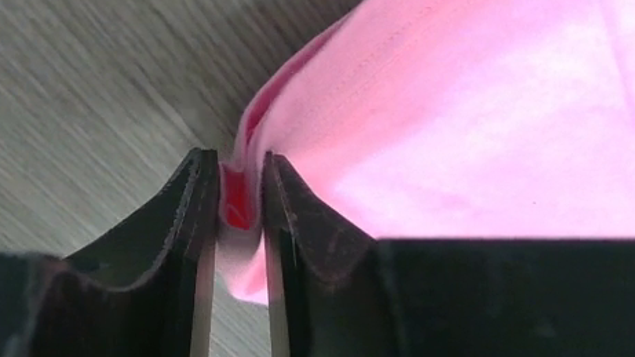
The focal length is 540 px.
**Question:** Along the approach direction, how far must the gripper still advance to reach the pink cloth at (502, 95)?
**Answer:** 0.028 meters

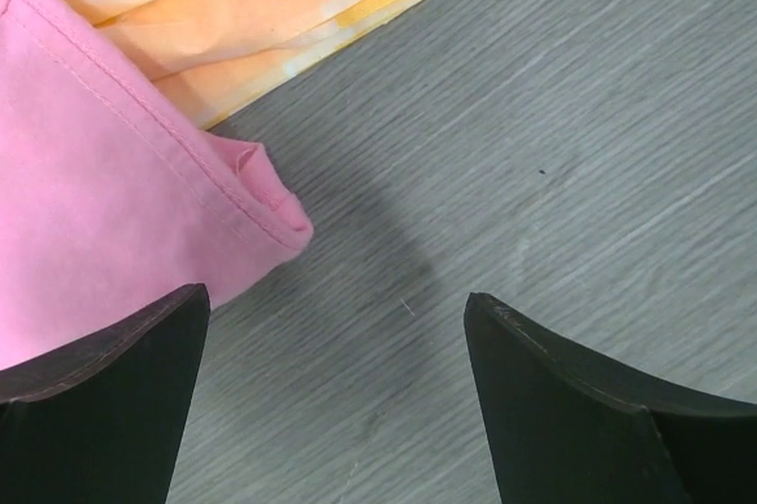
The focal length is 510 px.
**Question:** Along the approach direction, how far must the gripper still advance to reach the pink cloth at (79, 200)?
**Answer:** 0.024 meters

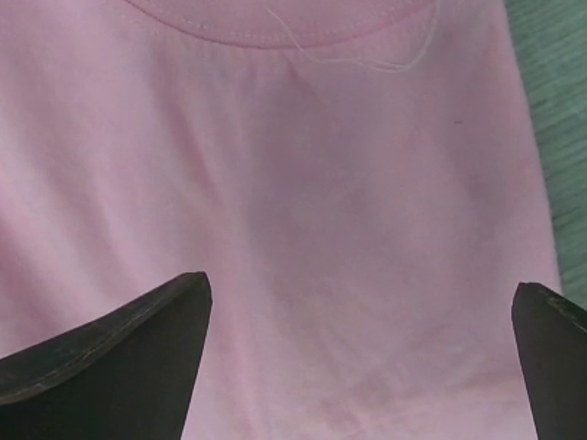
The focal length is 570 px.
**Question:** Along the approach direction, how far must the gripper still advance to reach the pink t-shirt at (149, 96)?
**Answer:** 0.057 meters

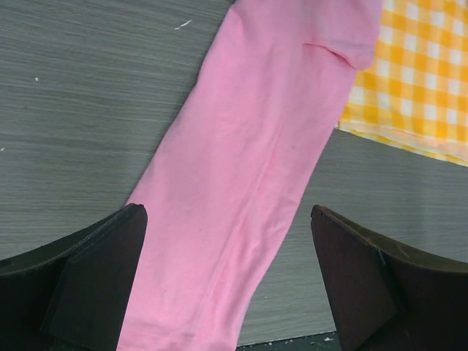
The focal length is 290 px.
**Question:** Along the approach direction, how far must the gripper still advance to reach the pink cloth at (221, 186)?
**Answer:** 0.123 meters

